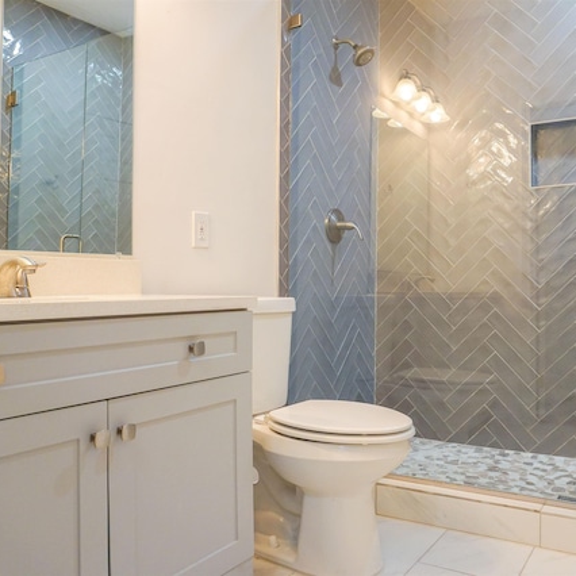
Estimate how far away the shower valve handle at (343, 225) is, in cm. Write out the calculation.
Opposite edges: (324, 232), (362, 232)
Real size ~ 16.6 cm
Size in pixels = 362 - 324 = 38 px
Focal length ~ 570 px
Distance = focal length * real size / size in pixels = 570 * 16.6 / 38 = 249.0 cm
